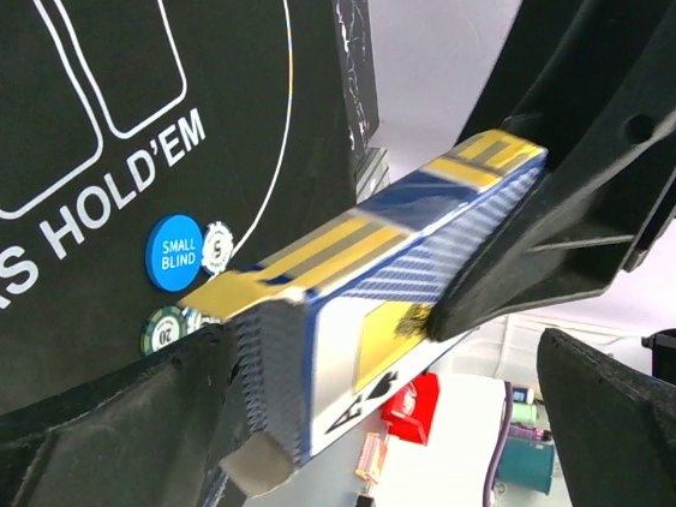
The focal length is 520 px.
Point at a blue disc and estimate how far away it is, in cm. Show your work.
Pixel: (175, 238)
Edges: (174, 215), (174, 291)
Size in pixels = 291 − 215 = 76 px
Physical size ≈ 5.0 cm
Distance from the camera = focal length × physical size / size in pixels = 520 × 5.0 / 76 = 34.2 cm
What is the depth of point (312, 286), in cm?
9.5
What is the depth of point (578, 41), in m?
0.162
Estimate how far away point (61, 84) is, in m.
0.246
